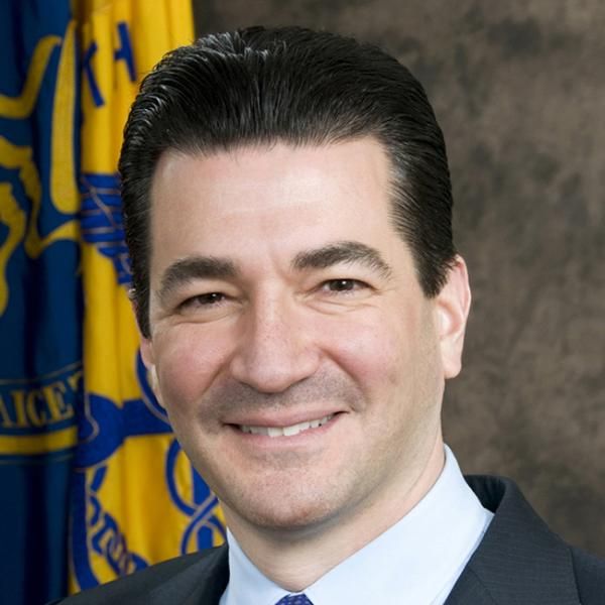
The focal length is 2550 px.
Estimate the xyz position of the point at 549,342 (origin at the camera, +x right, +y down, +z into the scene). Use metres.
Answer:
(0.65, 0.11, 6.73)

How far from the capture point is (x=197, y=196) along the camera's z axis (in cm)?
357

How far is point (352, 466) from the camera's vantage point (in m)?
3.57

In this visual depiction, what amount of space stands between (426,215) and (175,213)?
398 mm

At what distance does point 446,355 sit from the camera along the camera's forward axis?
3863 mm

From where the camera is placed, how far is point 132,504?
5986 mm

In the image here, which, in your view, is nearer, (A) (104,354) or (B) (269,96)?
(B) (269,96)

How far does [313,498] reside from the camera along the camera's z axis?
3.52m

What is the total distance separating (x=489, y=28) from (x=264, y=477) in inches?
134

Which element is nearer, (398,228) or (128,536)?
(398,228)

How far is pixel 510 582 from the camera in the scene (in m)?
3.50

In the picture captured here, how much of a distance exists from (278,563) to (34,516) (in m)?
2.61

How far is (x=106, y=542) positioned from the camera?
5.94 meters

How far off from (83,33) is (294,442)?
9.00 ft

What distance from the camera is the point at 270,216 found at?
11.2 ft

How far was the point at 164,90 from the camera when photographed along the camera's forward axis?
3793mm

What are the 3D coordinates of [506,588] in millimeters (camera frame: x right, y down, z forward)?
(279, 391, 3486)

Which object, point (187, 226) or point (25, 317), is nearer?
point (187, 226)

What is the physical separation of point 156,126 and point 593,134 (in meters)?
3.00

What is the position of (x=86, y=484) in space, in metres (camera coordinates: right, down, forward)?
(-0.51, 0.43, 5.95)

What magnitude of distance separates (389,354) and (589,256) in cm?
319
